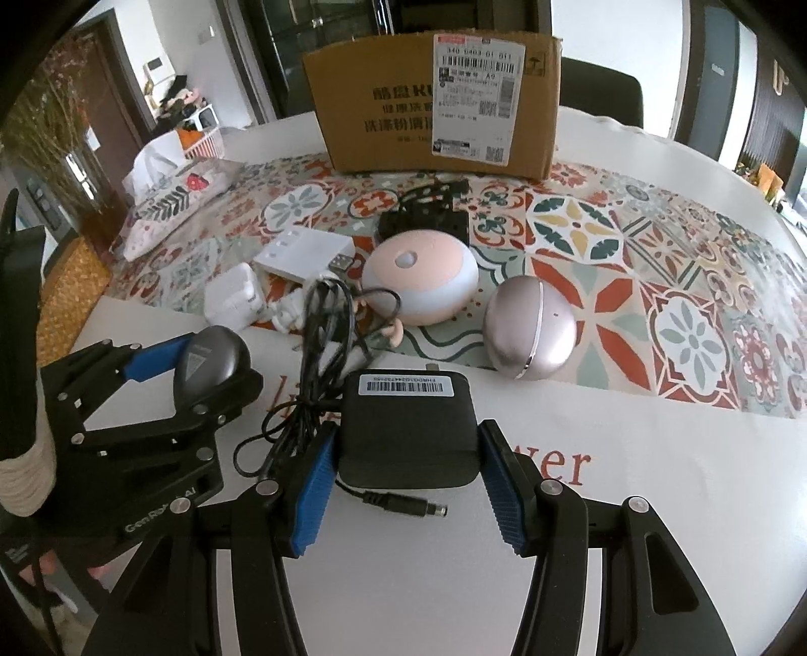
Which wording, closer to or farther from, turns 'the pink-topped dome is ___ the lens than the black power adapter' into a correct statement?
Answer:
Farther from.
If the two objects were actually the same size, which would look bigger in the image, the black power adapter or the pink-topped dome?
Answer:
The black power adapter.
